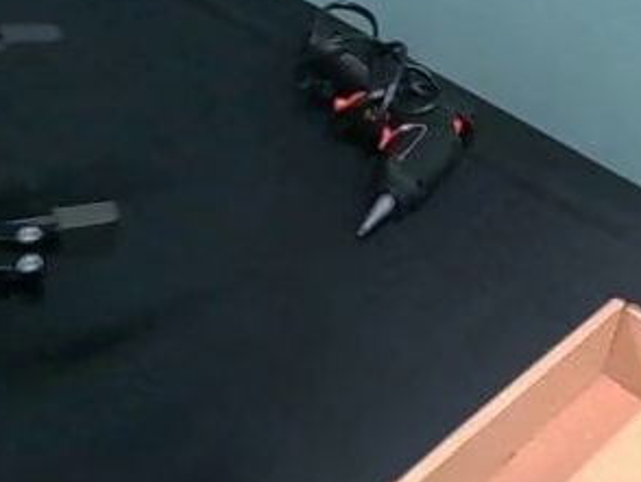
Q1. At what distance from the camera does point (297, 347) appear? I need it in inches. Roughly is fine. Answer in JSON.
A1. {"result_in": 14}

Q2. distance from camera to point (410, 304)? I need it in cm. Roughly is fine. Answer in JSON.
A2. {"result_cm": 39}

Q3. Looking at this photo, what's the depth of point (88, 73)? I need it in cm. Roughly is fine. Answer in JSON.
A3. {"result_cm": 53}

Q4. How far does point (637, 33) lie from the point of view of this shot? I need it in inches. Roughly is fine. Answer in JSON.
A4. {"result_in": 29}

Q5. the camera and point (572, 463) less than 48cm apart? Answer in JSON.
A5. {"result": true}

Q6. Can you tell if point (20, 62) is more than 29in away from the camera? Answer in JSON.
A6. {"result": false}

